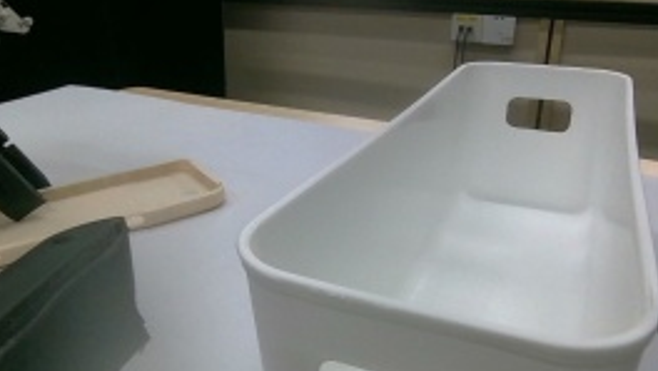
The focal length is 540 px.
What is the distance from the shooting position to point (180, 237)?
340 millimetres

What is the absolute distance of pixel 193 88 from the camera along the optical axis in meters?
1.573

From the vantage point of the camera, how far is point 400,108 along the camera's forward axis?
5.500ft

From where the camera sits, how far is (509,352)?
0.342 feet

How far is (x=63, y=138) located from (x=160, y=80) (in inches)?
45.09

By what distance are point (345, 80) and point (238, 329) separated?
60.35 inches

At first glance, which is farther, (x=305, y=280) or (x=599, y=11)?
(x=599, y=11)

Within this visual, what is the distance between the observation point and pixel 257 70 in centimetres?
187.1

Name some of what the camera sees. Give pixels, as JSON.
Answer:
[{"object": "case", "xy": [88, 210]}]

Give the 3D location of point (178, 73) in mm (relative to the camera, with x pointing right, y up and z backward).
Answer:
(-431, 321, -1576)

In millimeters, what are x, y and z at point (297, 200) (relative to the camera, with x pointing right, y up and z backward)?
(-9, -5, -163)

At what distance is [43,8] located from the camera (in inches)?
60.85

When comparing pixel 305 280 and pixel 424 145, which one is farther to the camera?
pixel 424 145

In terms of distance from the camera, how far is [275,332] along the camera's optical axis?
0.134m

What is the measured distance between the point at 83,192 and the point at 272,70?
1.495m

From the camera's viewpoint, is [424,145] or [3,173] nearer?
[424,145]

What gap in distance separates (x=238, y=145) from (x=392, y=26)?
3.980 ft

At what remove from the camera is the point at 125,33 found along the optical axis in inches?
63.21
